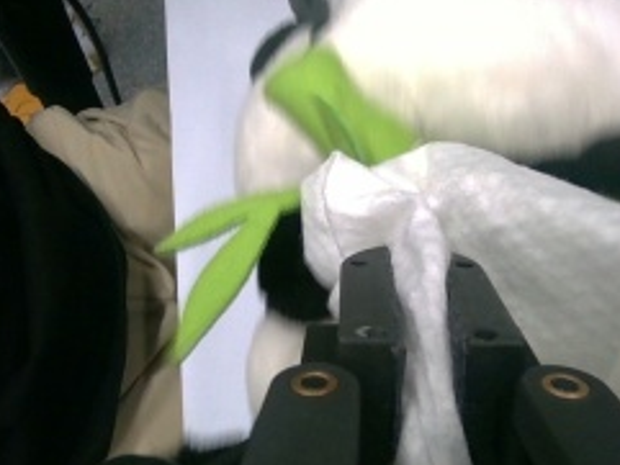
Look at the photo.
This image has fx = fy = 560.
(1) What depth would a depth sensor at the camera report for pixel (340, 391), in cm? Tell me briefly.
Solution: About 6.7 cm from the camera.
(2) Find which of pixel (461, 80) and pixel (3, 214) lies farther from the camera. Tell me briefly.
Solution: That's pixel (3, 214).
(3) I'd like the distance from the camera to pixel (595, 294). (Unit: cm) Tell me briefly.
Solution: Its depth is about 10.7 cm.
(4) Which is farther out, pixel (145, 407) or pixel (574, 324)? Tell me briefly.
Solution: Pixel (145, 407).
